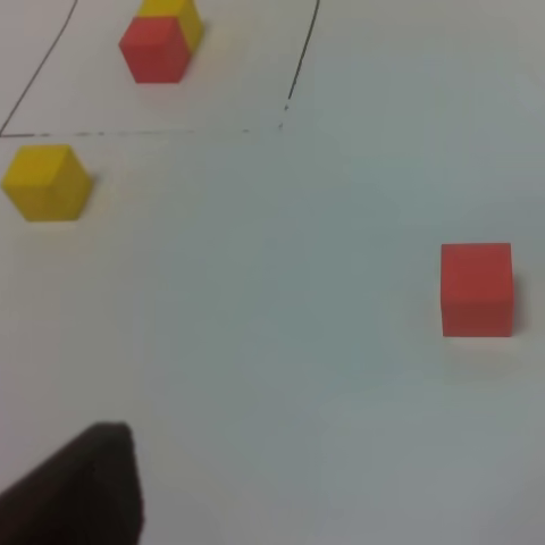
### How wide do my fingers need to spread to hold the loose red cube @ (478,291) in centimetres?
Approximately 4.1 cm.

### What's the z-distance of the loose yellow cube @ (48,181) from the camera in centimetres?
Roughly 48.7 cm from the viewpoint.

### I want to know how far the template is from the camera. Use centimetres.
Approximately 59.7 cm.

